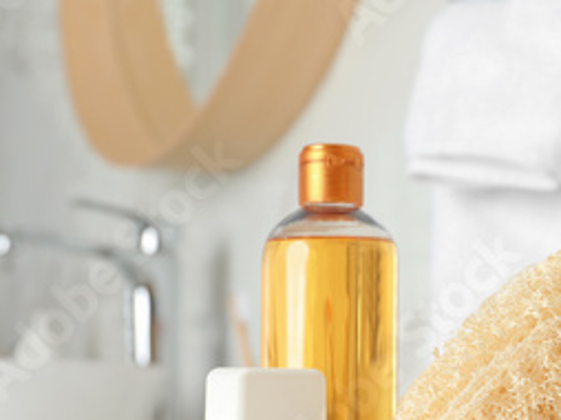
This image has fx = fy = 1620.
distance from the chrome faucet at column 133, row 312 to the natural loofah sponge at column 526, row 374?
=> 89.5 cm.
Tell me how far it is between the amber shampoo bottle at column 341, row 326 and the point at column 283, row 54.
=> 66.6 cm.
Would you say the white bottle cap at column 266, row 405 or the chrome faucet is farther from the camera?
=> The chrome faucet.
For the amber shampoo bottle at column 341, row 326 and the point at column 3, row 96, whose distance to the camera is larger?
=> The point at column 3, row 96.
